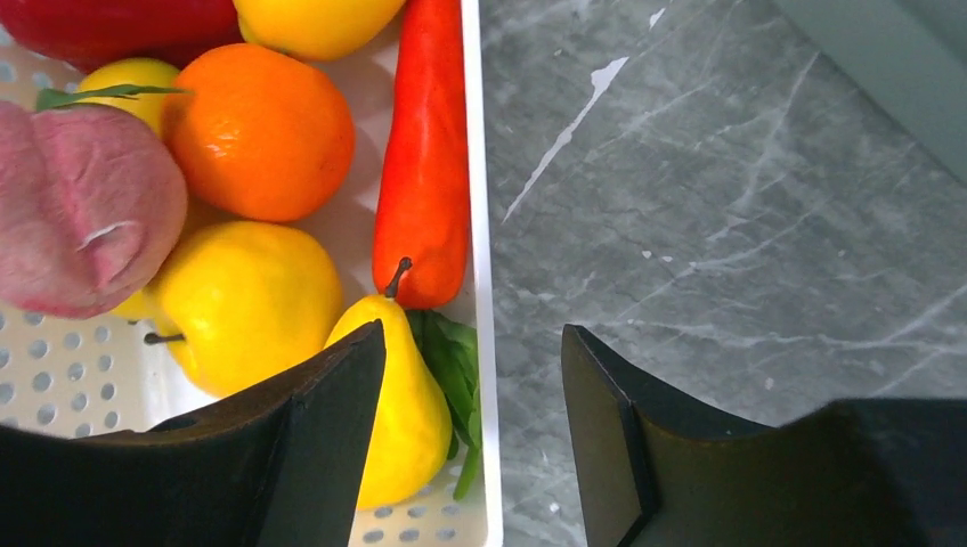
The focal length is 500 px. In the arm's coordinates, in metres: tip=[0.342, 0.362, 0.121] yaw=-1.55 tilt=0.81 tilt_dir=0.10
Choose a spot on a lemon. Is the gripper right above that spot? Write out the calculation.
Lemon: pixel (139, 71)
Going straight down, the gripper lands at: (482, 319)
Gap right in the picture ≈ -0.148 m
Gap up in the picture ≈ 0.099 m
Picture right, in the arm's axes = (cos(yaw), sin(yaw)) = (cos(-1.55), sin(-1.55)) = (0.021, -1.000)
Picture up, in the arm's axes = (-sin(yaw), cos(yaw)) = (1.000, 0.021)
Move = gap right × picture right + gap up × picture up = -0.148 × (0.021, -1.000) + 0.099 × (1.000, 0.021) = (0.096, 0.150) m
Goal = tip + move = (0.342, 0.362) + (0.096, 0.150) = (0.438, 0.512) m
Length of the move = √(0.096² + 0.150²) = 0.178 m
Lined up (within 0.02 m)? 0.178 ≥ 0.02, so no
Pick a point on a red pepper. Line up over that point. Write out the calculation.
Red pepper: pixel (424, 190)
Going straight down, the gripper lands at: (482, 319)
Gap right in the picture ≈ -0.029 m
Gap up in the picture ≈ 0.050 m
Picture right, in the arm's axes = (cos(yaw), sin(yaw)) = (cos(-1.55), sin(-1.55)) = (0.021, -1.000)
Picture up, in the arm's axes = (-sin(yaw), cos(yaw)) = (1.000, 0.021)
Move = gap right × picture right + gap up × picture up = -0.029 × (0.021, -1.000) + 0.050 × (1.000, 0.021) = (0.049, 0.030) m
Goal = tip + move = (0.342, 0.362) + (0.049, 0.030) = (0.391, 0.392) m
Length of the move = √(0.049² + 0.030²) = 0.057 m
Lined up to begin with (within 0.02 m)? 0.057 ≥ 0.02, so no
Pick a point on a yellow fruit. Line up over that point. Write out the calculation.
Yellow fruit: pixel (243, 290)
Going straight down, the gripper lands at: (482, 319)
Gap right in the picture ≈ -0.092 m
Gap up in the picture ≈ 0.009 m
Picture right, in the arm's axes = (cos(yaw), sin(yaw)) = (cos(-1.55), sin(-1.55)) = (0.021, -1.000)
Picture up, in the arm's axes = (-sin(yaw), cos(yaw)) = (1.000, 0.021)
Move = gap right × picture right + gap up × picture up = -0.092 × (0.021, -1.000) + 0.009 × (1.000, 0.021) = (0.007, 0.092) m
Goal = tip + move = (0.342, 0.362) + (0.007, 0.092) = (0.349, 0.454) m
Length of the move = √(0.007² + 0.092²) = 0.092 m
Lined up to begin with (within 0.02 m)? 0.092 ≥ 0.02, so no
